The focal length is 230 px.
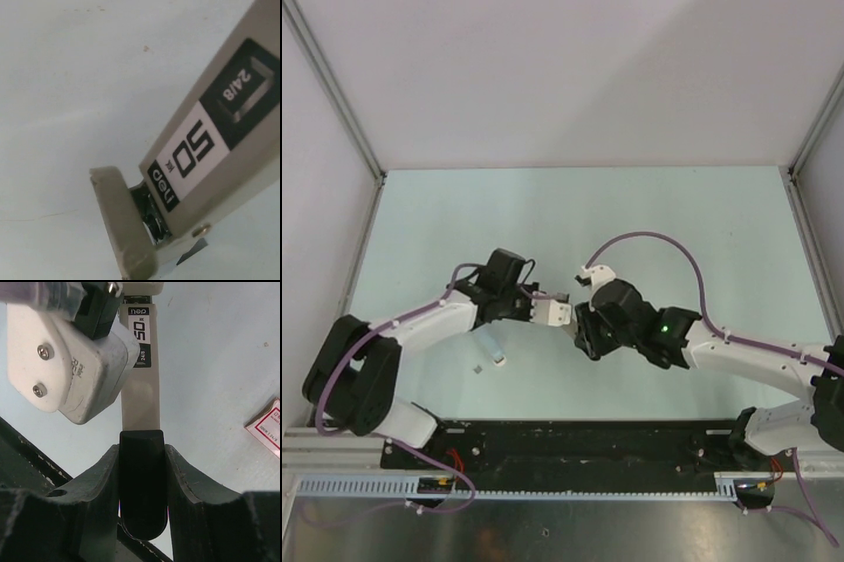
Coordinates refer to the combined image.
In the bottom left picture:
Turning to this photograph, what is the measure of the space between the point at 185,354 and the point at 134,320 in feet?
0.338

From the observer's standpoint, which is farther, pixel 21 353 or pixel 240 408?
pixel 240 408

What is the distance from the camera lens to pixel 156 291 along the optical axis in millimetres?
154

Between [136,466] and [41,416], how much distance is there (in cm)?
21.6

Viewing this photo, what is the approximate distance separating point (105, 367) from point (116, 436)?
0.617 feet

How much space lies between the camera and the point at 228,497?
0.066 m

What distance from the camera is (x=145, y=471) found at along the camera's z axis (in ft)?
0.433

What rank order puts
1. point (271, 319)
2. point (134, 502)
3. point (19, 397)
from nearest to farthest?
point (134, 502) → point (271, 319) → point (19, 397)

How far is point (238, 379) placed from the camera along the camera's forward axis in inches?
8.87

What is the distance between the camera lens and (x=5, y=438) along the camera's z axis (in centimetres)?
32.5

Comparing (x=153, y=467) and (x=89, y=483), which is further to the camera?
(x=153, y=467)

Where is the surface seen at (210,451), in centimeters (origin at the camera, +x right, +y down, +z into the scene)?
(7.5, 3.2, 24.1)

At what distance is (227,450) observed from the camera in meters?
0.236

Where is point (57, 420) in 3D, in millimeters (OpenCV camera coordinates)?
(-106, -2, 297)

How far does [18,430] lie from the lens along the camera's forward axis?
319 mm

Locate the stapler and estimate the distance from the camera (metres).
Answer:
(141,398), 0.145 metres

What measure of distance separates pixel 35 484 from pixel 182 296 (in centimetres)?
29.6

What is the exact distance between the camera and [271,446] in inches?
8.45
